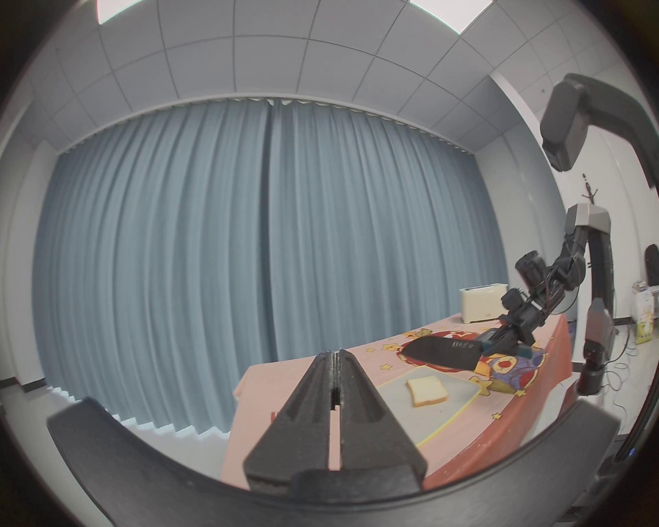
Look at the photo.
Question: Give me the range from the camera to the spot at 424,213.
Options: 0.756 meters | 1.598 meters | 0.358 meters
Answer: 1.598 meters

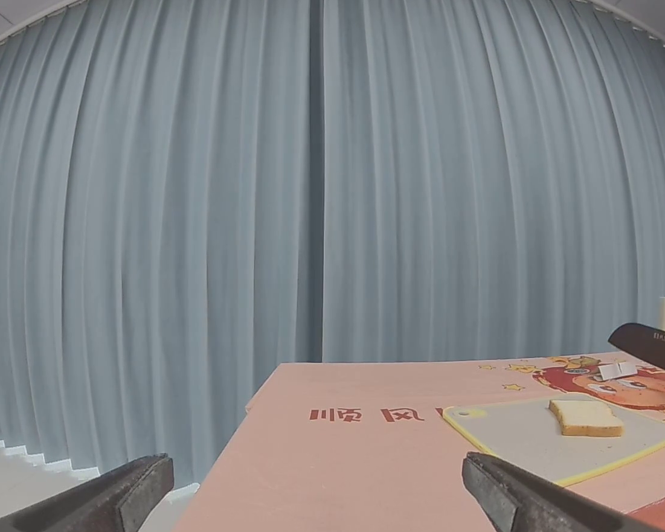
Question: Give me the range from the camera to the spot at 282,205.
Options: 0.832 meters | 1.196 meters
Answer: 1.196 meters

